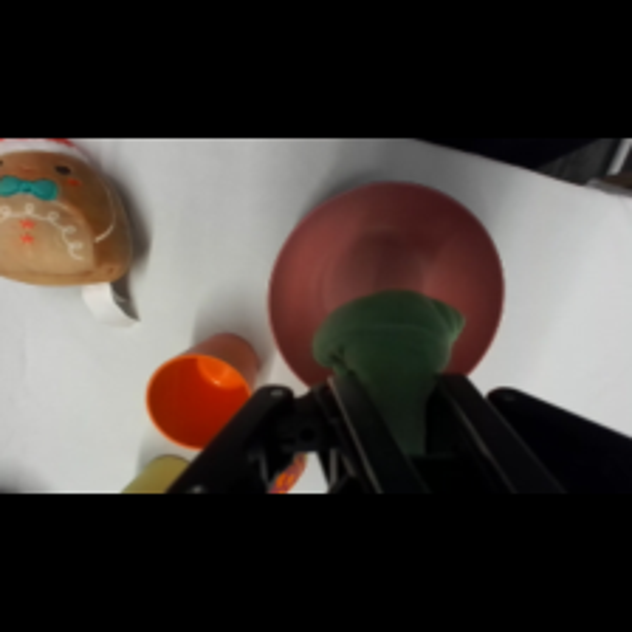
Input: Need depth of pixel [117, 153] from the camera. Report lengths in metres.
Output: 0.282
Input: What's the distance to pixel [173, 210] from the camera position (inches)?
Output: 11.5
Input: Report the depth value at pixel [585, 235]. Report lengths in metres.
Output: 0.300
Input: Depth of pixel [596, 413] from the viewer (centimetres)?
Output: 34.3
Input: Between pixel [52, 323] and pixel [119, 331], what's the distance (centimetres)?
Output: 6.2
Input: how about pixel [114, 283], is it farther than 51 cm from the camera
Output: no
